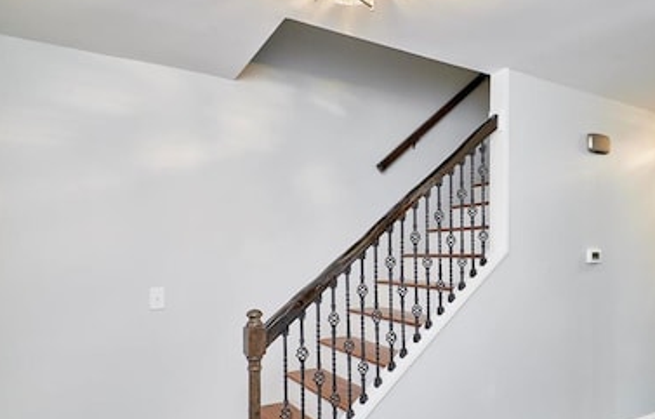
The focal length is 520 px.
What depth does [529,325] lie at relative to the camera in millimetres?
2885

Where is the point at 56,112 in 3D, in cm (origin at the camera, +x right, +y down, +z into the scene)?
(-132, -47, 292)

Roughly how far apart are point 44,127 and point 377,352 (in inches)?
79.3

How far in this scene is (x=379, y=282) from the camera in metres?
3.25

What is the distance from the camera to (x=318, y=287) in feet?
7.60

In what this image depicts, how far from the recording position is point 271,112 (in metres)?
3.34

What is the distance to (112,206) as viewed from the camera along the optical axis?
2.98 metres

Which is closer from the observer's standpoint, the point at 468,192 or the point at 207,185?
the point at 207,185

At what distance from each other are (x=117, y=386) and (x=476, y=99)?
10.3 ft

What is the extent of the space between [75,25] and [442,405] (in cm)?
252

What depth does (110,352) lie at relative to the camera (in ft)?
9.53

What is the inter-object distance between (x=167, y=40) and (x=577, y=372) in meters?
3.00

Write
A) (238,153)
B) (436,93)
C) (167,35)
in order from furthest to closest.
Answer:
(436,93)
(238,153)
(167,35)

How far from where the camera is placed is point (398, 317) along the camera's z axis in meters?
2.89

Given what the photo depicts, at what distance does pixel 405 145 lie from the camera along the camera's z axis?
12.1ft

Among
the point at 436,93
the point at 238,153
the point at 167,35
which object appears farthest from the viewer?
the point at 436,93

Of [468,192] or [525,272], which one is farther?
[468,192]

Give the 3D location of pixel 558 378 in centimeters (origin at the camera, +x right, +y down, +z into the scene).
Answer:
(144, 105, 298)

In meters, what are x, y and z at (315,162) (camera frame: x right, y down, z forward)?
(-0.06, -0.29, 3.43)

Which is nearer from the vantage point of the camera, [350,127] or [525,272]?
[525,272]

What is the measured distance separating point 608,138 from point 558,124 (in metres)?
0.47

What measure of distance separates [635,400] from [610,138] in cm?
186

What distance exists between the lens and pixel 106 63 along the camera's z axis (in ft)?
9.94
